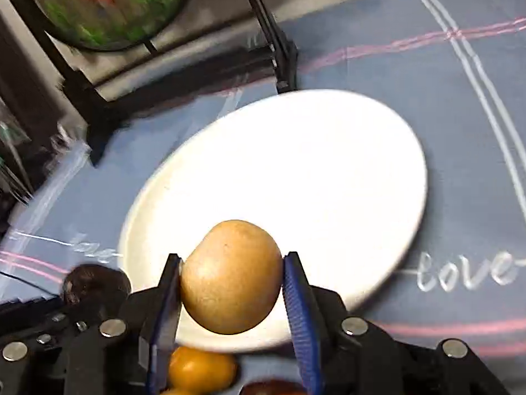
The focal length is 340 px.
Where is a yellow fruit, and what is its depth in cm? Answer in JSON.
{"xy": [232, 278], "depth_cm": 9.9}
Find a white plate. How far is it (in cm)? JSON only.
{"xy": [327, 170], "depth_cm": 28.1}
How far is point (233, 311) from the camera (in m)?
0.097
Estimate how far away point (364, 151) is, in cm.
26.8
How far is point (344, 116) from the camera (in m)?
0.294
